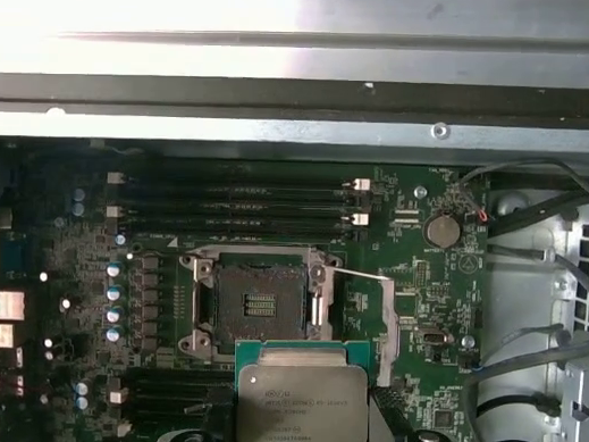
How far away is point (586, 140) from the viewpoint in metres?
0.14

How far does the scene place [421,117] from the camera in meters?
0.14

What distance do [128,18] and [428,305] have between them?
274mm

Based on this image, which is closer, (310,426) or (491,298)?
(310,426)

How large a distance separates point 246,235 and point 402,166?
0.353 feet

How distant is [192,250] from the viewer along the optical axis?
0.28 metres

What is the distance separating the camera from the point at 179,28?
0.984 feet

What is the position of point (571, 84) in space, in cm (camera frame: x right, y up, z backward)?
(18.6, 9.2, -30.9)

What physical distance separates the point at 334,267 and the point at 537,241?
0.482 ft

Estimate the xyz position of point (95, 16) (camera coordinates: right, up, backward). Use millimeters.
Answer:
(-133, 137, -297)

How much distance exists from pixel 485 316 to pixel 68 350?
0.28m

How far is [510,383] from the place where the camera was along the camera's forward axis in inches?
11.97

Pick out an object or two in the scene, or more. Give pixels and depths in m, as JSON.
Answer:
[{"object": "cpu", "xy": [302, 419], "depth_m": 0.142}, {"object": "open socket", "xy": [253, 299], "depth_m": 0.284}]

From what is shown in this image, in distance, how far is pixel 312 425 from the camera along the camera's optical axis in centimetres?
14.2

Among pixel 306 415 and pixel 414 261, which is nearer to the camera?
pixel 306 415

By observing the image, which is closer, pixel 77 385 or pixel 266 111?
pixel 266 111

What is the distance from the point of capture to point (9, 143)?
0.742 ft

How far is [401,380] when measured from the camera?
0.955 feet
